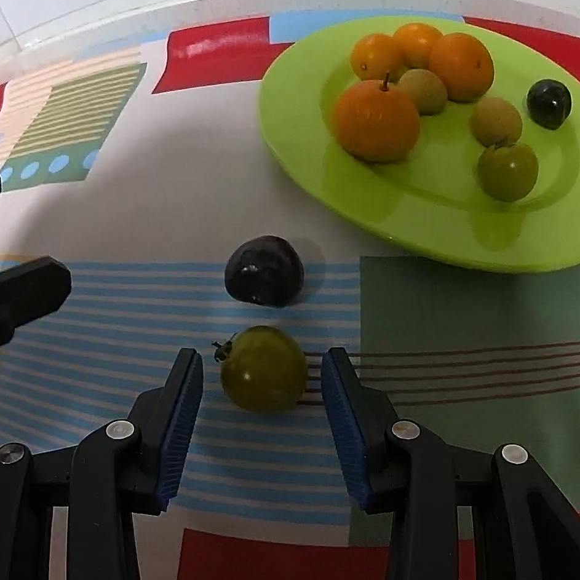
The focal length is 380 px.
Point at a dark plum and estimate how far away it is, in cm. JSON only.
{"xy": [264, 270], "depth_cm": 13.0}
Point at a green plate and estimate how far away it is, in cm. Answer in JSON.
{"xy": [564, 240], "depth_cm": 11.8}
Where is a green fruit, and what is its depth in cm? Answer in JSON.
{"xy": [264, 369], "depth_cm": 11.0}
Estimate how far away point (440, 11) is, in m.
0.230
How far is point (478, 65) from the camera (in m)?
0.162
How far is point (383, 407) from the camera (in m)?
0.086
